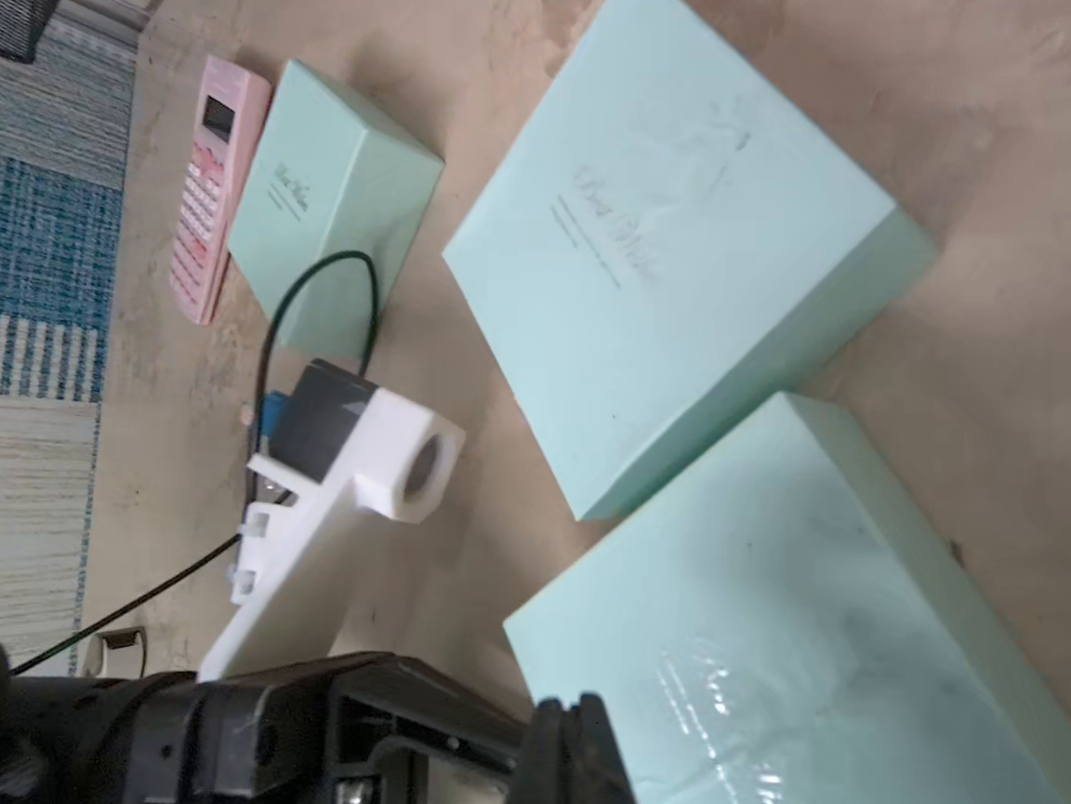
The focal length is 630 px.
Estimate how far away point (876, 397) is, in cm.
14.4
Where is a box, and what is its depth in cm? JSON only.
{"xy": [673, 253], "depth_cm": 13.9}
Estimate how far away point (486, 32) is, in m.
0.25
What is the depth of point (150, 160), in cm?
55.3
